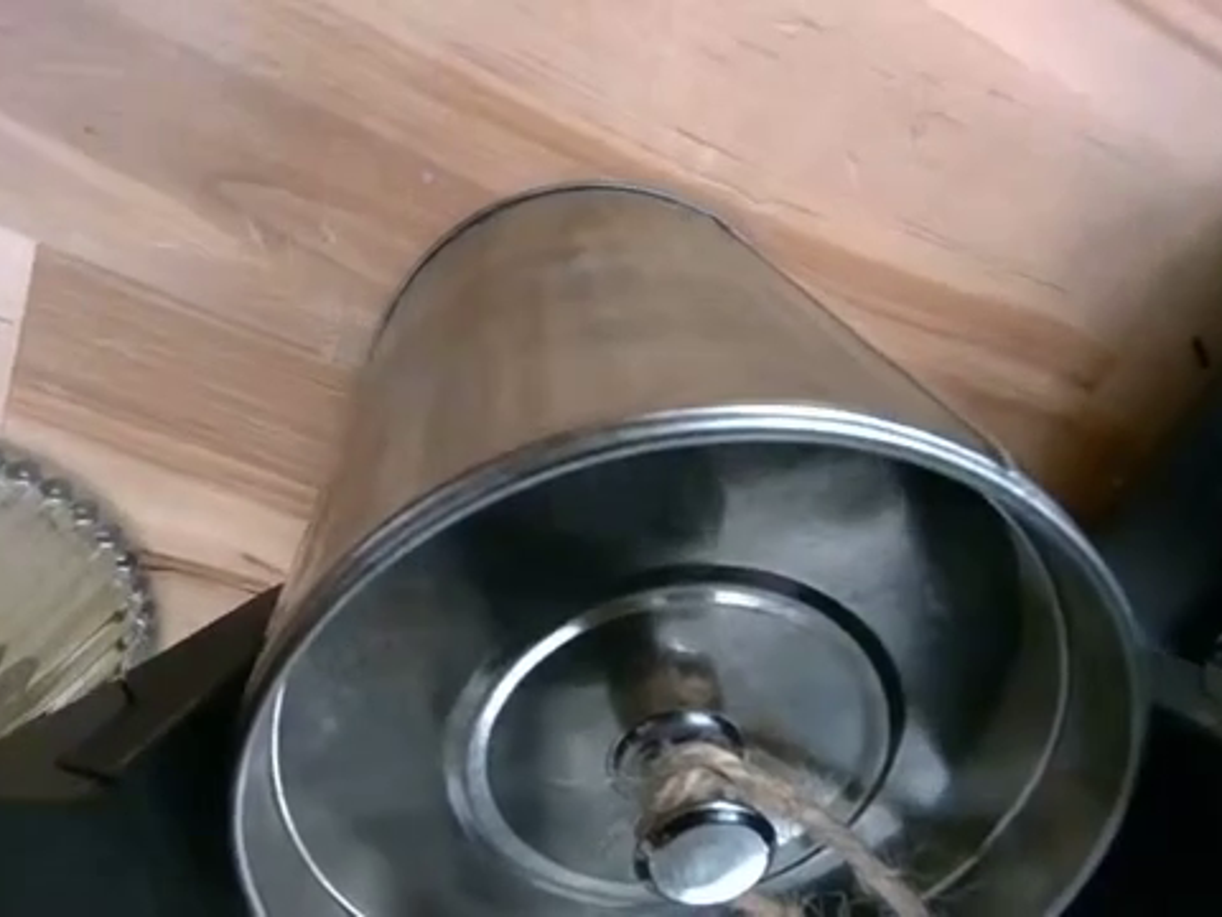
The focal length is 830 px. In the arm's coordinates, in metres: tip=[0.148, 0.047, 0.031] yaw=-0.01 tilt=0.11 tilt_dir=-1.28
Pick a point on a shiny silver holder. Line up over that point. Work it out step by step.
Shiny silver holder: at (683, 666)
Where the gripper would land: (650, 603)
Gap right in the image ≈ 0.000 m
Gap up in the image ≈ 0.009 m, after correcting for the viewing angle (in raw pixels, the point is below the landing spot)
Image right, in the arm's axes = (cos(yaw), sin(yaw)) = (cos(-0.01), sin(-0.01)) = (1.000, -0.010)
Image up, in the arm's axes = (-sin(yaw), cos(yaw)) = (0.010, 1.000)
Move = gap right × image right + gap up × image up = 0.000 × (1.000, -0.010) + 0.009 × (0.010, 1.000) = (0.000, 0.009) m
New position = tip + move = (0.148, 0.047) + (0.000, 0.009) = (0.148, 0.056) m
Distance to move = √(0.000² + 0.009²) = 0.009 m
Lined up to begin with (within 0.02 m)? 0.009 < 0.02, so yes
